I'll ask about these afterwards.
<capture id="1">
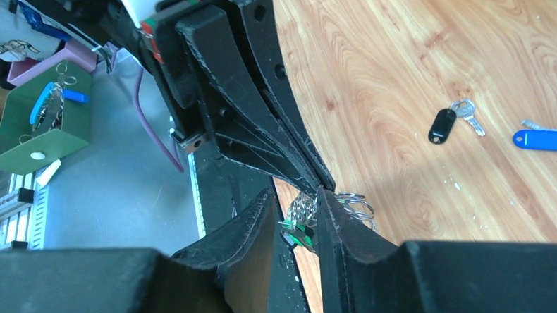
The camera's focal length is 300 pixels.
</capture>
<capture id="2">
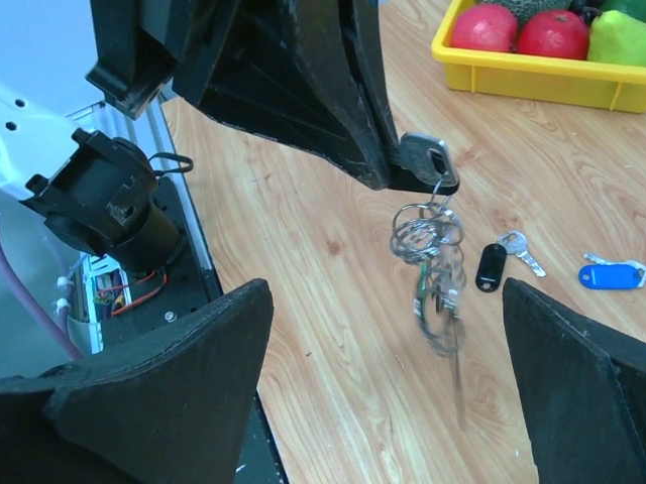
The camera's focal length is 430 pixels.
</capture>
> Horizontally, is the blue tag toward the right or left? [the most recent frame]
right
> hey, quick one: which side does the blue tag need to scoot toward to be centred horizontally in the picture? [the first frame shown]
left
